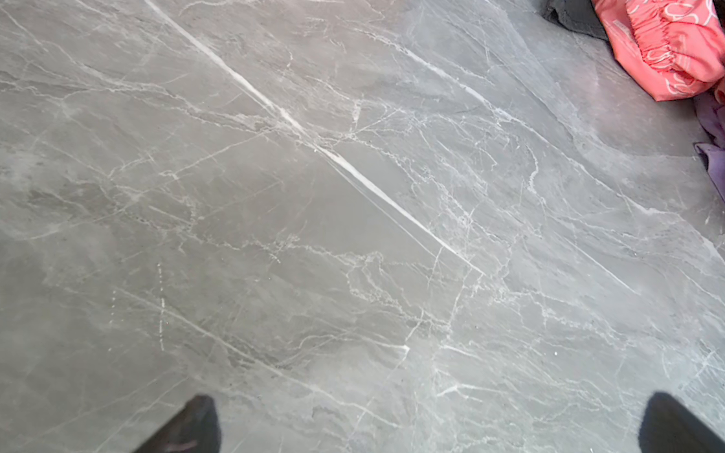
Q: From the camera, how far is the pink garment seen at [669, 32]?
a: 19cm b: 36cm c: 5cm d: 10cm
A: b
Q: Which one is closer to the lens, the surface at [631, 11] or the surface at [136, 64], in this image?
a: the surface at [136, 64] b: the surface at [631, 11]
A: a
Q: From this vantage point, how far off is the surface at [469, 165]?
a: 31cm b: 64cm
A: a
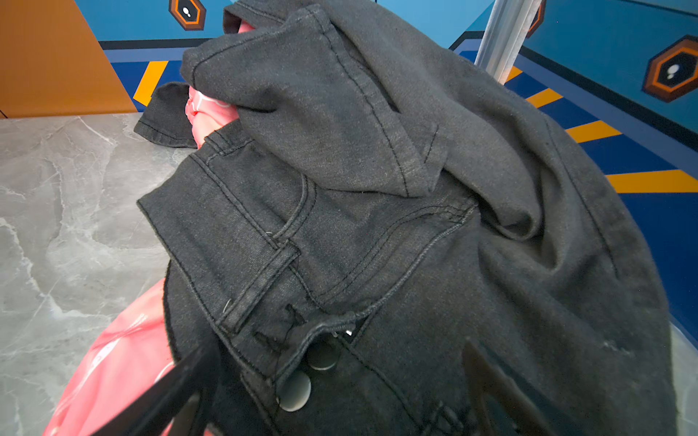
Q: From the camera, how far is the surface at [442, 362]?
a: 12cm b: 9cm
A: a
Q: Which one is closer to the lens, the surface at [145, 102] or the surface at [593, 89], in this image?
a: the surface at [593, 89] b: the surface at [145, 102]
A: a
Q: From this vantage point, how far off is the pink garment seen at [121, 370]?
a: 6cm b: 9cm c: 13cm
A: c
